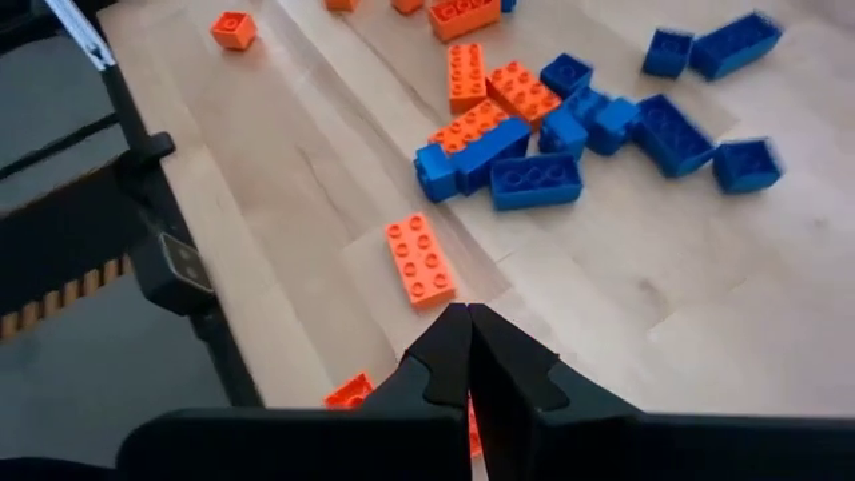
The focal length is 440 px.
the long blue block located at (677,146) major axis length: 6.2 cm
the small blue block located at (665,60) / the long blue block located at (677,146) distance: 8.9 cm
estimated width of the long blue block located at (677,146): 3.9 cm
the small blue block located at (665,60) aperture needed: 3.3 cm
